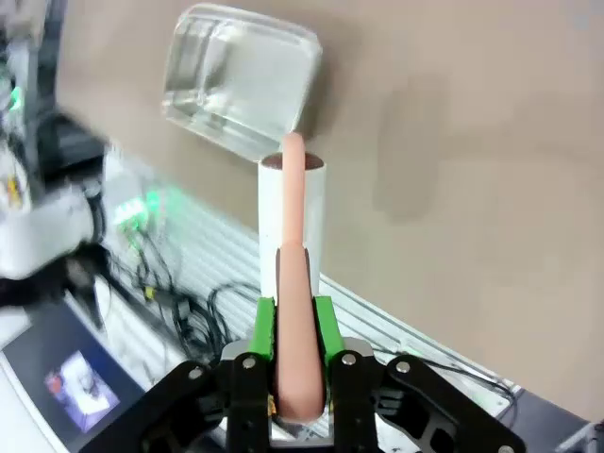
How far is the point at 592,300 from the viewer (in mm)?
248

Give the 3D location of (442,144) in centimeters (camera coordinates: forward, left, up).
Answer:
(28.6, -12.6, 8.0)

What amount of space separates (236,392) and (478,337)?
12.74 inches

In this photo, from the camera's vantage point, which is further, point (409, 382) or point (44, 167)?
point (44, 167)

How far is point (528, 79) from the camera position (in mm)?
227

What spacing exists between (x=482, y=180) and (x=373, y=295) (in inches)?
6.92

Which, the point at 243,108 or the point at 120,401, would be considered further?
the point at 120,401

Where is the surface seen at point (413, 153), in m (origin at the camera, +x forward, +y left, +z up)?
(0.302, -0.103, 0.074)

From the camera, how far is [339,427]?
79 millimetres

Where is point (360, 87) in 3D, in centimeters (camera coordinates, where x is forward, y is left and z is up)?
(30.4, -5.4, 13.9)

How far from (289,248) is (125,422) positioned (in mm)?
115

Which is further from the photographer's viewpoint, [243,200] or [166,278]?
[166,278]

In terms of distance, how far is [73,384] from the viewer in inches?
30.15

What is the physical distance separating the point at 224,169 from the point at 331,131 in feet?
0.520

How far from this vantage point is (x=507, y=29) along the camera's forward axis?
0.219 m

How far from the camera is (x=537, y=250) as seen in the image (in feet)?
0.880

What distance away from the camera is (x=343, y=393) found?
92mm

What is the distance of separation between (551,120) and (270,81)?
0.284 metres

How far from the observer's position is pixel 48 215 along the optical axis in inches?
22.37

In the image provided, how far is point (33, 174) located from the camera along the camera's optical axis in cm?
137.1

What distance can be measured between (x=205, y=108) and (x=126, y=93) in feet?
0.646

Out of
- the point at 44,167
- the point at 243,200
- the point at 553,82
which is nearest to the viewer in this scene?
the point at 553,82

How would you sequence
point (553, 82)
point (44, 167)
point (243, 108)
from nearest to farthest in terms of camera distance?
point (553, 82), point (243, 108), point (44, 167)
